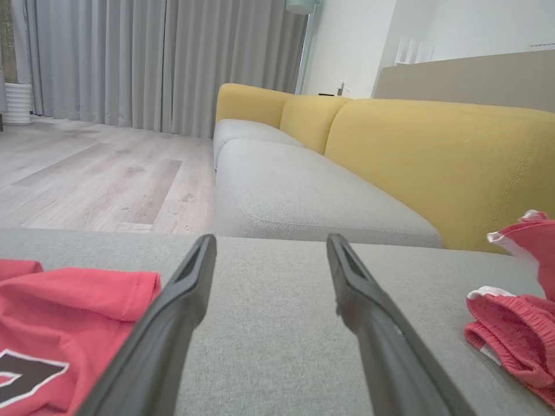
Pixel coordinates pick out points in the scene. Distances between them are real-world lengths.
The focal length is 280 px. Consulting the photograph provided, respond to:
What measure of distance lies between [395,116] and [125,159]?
1.800 meters

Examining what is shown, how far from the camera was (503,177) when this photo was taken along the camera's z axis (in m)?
0.675

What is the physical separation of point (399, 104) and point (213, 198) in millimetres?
1026

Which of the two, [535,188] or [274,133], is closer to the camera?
[535,188]

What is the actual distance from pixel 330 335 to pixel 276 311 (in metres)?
0.054

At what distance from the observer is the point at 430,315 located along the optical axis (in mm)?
305

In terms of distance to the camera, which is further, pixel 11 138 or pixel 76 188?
pixel 11 138

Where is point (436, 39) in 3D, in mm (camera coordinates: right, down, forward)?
(953, -1014, 1721)

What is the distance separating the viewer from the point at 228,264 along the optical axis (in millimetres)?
339

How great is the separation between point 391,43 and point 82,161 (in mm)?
2092

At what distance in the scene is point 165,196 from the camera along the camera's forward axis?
59.16 inches

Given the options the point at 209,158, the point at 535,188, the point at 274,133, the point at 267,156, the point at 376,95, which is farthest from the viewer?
the point at 209,158

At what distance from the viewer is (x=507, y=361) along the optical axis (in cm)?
23.5

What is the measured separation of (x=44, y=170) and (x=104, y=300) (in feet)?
5.892

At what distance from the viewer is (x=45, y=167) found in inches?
62.25

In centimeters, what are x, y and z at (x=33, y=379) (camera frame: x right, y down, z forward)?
(-12.9, 9.1, 13.6)

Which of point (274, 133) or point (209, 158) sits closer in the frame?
point (274, 133)

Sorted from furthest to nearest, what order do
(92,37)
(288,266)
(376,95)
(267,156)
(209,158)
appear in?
1. (92,37)
2. (209,158)
3. (376,95)
4. (267,156)
5. (288,266)

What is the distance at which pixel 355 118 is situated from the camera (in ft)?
4.615

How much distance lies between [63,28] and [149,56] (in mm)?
875

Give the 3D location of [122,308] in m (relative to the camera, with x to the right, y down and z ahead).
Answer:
(-0.117, 0.076, 0.204)

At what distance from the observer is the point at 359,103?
4.786ft

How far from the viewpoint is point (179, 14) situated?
3022 mm
